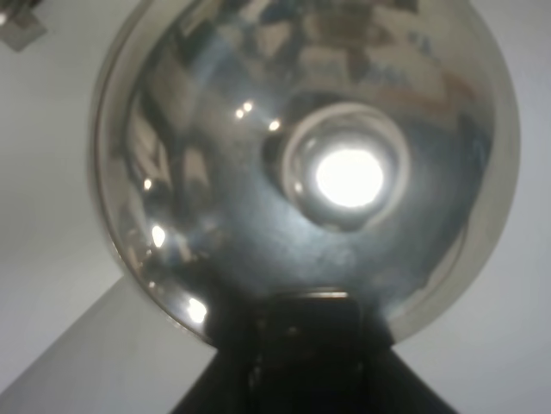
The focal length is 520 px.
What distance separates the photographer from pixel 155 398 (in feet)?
1.11

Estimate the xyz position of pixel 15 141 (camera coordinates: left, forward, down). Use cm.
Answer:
(11.8, 23.9, -3.0)

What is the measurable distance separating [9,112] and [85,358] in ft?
0.65

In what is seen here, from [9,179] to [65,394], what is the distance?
17.9 centimetres

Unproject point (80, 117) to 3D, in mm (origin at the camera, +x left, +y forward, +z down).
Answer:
(93, 249, -42)

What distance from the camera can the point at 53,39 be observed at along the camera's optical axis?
21.4cm

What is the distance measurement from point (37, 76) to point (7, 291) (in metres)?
0.15

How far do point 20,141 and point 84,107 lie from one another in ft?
0.10

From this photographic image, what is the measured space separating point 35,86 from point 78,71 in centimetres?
1.9

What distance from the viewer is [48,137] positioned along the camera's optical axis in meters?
0.25

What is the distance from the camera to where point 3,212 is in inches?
10.39

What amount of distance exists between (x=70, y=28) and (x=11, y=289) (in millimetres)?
168

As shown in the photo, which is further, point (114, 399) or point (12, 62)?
point (114, 399)

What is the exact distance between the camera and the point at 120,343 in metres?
0.36

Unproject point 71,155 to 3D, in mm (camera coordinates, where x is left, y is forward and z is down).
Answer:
(102, 263, -26)

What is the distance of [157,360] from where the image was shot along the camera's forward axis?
0.34 metres

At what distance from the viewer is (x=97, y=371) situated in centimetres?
35.8

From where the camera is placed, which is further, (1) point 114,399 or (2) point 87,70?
(1) point 114,399

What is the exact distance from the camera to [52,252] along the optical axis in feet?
1.00

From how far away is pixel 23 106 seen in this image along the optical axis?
22.8cm

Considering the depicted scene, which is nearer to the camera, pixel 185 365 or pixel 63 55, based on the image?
pixel 63 55
